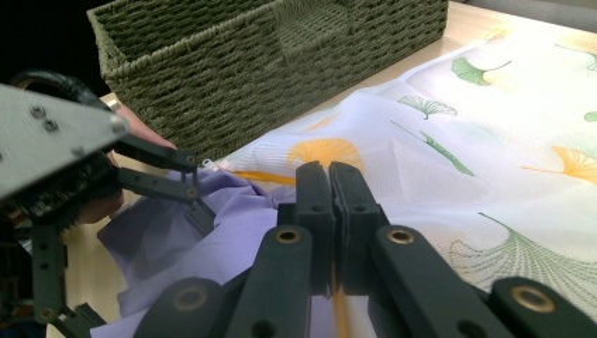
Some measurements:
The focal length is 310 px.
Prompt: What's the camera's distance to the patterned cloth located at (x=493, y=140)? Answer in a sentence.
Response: The patterned cloth located at (x=493, y=140) sits 10.4 inches from the camera.

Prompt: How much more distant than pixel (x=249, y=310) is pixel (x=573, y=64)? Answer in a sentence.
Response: The distance from the camera to pixel (x=573, y=64) minus the distance to pixel (x=249, y=310) comes out to 10.1 inches.

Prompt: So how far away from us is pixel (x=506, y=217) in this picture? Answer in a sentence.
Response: The distance from the camera to pixel (x=506, y=217) is 8.5 inches.

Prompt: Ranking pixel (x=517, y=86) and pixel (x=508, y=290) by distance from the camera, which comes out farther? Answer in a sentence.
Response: As for pixel (x=517, y=86) and pixel (x=508, y=290), the farther away is pixel (x=517, y=86).

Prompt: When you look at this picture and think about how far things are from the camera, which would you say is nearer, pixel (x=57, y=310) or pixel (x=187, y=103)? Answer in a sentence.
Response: Of pixel (x=57, y=310) and pixel (x=187, y=103), the lower depth value goes to pixel (x=57, y=310).

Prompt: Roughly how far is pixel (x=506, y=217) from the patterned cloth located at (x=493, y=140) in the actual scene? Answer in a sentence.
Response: In the real scene, pixel (x=506, y=217) and the patterned cloth located at (x=493, y=140) are separated by 3.2 inches, point to point.

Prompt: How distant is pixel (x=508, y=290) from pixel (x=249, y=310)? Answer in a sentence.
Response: Pixel (x=249, y=310) and pixel (x=508, y=290) are 1.8 inches apart.

